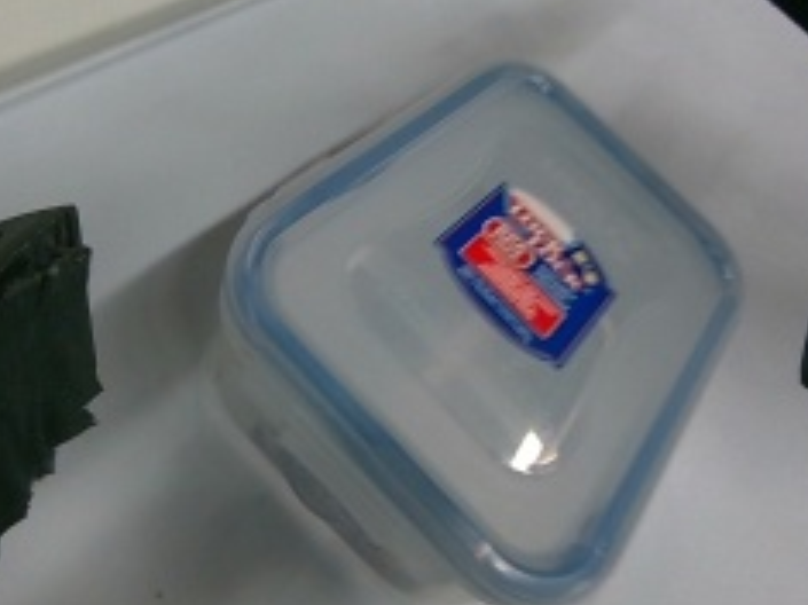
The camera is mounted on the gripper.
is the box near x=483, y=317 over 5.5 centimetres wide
Yes.
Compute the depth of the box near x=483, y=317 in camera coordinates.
6.0 inches.
